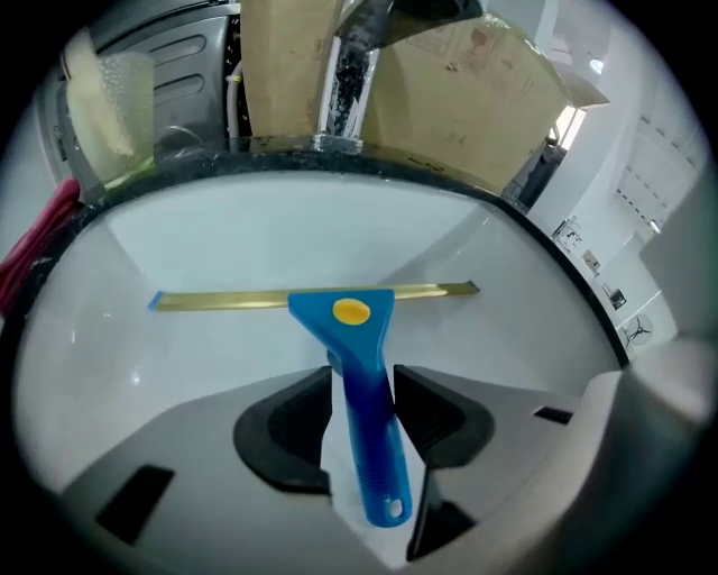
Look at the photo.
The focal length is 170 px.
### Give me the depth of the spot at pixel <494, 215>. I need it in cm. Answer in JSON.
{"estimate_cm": 18.0}

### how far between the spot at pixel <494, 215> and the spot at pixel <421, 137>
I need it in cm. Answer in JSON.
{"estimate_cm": 14.7}

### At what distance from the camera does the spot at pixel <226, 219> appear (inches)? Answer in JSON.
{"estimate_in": 3.6}

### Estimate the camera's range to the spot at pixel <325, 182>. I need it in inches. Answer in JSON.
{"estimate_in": 4.0}

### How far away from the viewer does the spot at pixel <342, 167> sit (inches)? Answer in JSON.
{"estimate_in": 4.1}

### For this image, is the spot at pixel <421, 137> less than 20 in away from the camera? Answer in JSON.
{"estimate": true}

